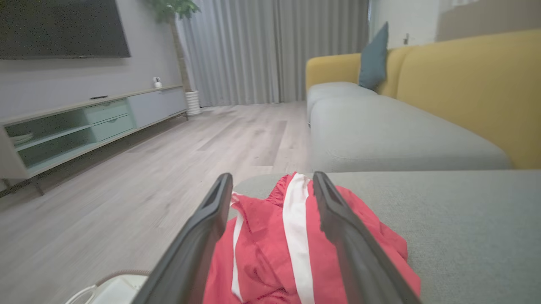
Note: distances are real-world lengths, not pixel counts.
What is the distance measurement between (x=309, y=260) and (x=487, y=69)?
0.98m

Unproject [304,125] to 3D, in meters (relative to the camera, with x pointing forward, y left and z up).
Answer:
(2.185, -0.356, 0.378)

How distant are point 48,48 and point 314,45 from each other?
3173mm

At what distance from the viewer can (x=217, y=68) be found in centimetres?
363.1

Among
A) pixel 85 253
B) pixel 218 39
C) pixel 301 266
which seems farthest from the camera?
pixel 218 39

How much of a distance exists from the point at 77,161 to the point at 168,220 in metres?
1.55

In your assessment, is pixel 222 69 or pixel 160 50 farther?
pixel 222 69

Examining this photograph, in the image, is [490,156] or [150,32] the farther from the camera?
[150,32]

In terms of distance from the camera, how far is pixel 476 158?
57.6cm

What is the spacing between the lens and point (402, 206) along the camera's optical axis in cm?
34.2

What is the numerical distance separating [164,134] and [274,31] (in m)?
2.34

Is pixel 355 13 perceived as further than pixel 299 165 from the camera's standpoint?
Yes

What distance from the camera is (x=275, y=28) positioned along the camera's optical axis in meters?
3.26

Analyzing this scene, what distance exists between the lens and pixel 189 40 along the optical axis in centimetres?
351.1

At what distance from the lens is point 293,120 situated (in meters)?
2.43

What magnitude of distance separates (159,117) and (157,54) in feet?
3.72

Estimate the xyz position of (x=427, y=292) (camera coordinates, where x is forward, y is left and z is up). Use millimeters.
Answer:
(215, -170, -143)

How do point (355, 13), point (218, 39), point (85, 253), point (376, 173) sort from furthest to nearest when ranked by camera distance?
point (218, 39), point (355, 13), point (85, 253), point (376, 173)

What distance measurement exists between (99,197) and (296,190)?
142.1cm

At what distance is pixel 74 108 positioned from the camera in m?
1.48

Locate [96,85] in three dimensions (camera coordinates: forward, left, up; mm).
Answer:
(1987, 1727, 756)

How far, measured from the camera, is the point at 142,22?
254.5 cm

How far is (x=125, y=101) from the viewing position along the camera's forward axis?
6.337 feet
